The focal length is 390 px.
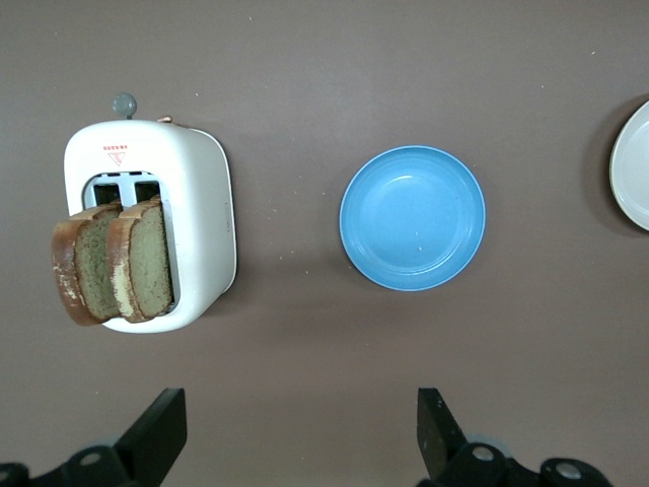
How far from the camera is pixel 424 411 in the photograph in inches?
5.46

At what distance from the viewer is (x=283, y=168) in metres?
0.54

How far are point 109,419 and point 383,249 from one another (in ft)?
1.67

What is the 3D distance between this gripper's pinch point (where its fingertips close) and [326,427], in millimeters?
507

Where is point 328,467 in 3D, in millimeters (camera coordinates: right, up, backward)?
(0, -356, -634)

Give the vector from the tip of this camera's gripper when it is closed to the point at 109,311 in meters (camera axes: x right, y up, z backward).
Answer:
(-0.199, 0.001, -0.209)

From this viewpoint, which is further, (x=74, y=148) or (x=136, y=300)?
(x=74, y=148)

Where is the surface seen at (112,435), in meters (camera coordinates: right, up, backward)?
(-0.345, -0.301, -0.623)

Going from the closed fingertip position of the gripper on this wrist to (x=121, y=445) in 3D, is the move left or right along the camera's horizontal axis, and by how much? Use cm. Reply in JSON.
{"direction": "left", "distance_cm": 5.1}

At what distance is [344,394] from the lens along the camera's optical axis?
608mm

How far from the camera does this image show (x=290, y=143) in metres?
0.54

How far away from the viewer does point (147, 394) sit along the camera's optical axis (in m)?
0.61

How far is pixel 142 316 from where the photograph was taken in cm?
35.3

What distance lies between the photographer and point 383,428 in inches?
24.40

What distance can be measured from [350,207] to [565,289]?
343mm

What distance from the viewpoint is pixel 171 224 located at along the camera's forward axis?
0.40m

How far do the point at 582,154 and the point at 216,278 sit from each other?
517mm

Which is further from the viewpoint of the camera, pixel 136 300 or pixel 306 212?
pixel 306 212

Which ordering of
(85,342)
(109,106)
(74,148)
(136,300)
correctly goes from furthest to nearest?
(85,342), (109,106), (74,148), (136,300)

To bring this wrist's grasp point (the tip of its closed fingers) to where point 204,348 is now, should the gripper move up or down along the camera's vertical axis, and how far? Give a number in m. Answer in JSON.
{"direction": "down", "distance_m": 0.090}

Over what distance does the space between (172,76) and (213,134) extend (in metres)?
0.09

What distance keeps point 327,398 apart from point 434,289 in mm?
236

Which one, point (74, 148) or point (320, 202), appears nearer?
point (74, 148)

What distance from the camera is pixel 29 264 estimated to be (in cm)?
56.7

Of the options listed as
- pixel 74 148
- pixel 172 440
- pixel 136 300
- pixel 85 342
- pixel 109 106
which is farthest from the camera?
pixel 85 342

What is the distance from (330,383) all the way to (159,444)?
0.50 meters

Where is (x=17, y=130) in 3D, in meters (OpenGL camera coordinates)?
(-0.422, 0.160, -0.530)
